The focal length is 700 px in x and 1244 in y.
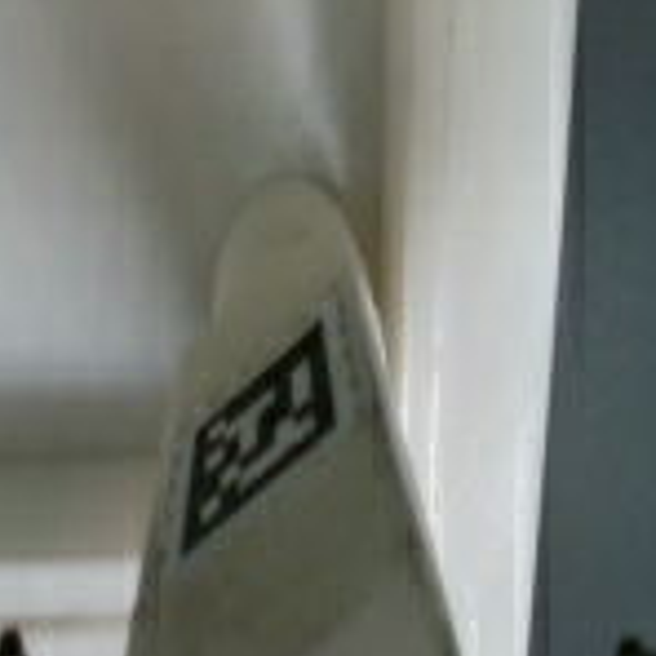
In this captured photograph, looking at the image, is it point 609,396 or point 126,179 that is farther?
point 609,396

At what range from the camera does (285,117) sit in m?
0.144

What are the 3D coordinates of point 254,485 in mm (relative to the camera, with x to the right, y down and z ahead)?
(-9, 11, 83)

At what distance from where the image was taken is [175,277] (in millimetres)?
149

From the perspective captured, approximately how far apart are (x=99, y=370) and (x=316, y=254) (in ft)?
0.188

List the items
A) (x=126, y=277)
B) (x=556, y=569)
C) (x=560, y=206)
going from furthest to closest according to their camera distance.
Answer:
(x=556, y=569), (x=126, y=277), (x=560, y=206)

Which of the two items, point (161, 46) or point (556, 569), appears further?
point (556, 569)

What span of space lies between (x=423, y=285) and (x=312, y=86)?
1.41 inches

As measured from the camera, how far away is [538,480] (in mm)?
134

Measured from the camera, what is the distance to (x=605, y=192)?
155 mm

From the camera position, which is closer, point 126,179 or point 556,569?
point 126,179

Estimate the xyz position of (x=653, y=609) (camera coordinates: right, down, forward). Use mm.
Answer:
(78, 38, 177)

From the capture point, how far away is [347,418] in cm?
8.2

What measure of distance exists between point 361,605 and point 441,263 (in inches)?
2.72

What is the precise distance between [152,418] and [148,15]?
5.0 cm

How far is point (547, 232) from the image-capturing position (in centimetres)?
12.5

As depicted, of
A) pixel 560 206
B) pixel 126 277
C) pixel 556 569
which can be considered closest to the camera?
pixel 560 206

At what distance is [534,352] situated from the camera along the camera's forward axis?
0.424 ft

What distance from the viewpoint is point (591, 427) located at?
0.544 ft

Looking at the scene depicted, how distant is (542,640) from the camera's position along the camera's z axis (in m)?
0.176

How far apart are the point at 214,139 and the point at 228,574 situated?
0.264ft

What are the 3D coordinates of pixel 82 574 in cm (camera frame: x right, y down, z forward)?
(-4.8, 2.7, 13.4)

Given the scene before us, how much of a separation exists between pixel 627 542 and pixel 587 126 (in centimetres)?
5.9
